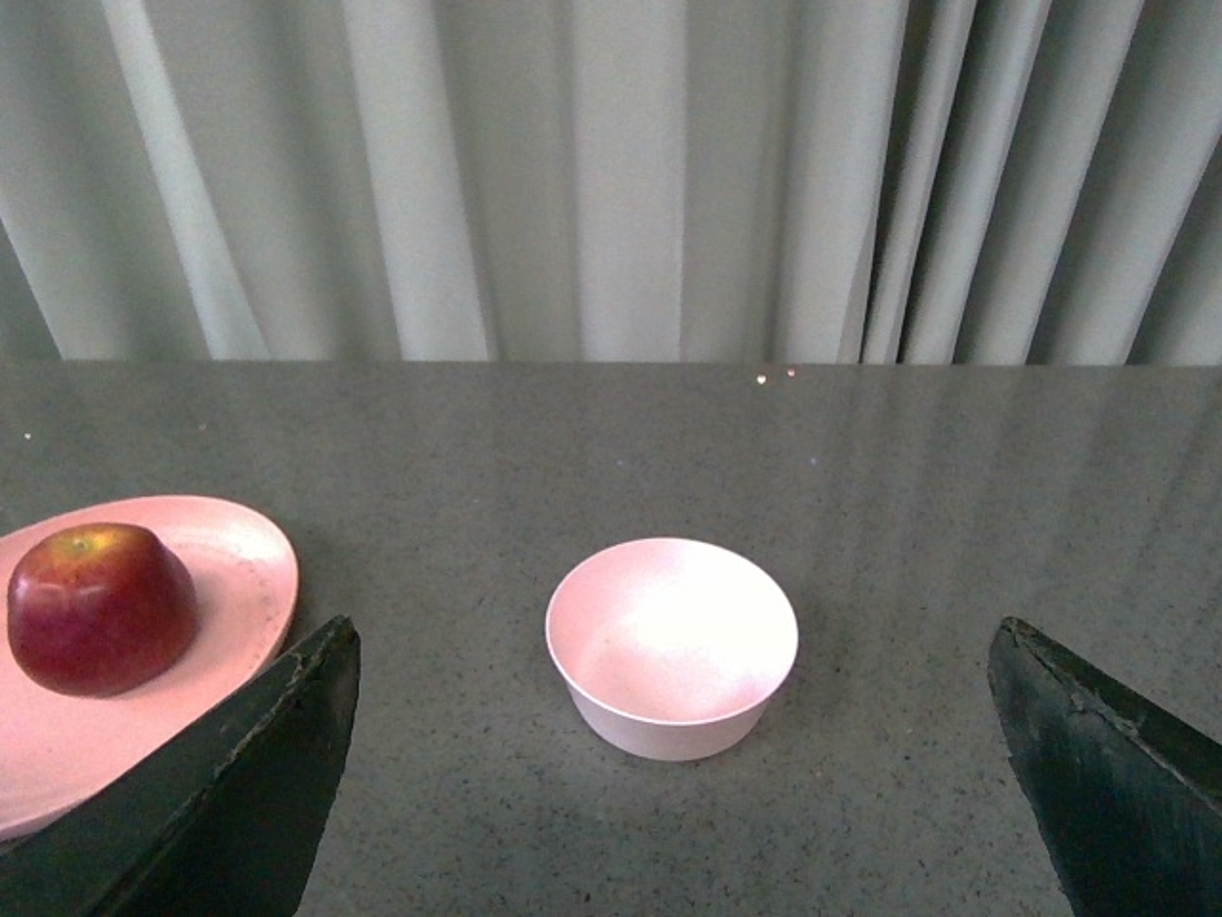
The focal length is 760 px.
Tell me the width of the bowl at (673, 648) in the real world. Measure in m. Close to 0.125 m.
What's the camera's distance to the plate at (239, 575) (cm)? That's 46.7 cm.
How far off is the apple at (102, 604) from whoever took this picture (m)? It's 0.369 m away.
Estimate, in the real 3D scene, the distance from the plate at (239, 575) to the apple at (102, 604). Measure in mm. Around 100 mm.
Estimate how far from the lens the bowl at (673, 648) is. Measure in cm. Estimated at 42.6 cm.
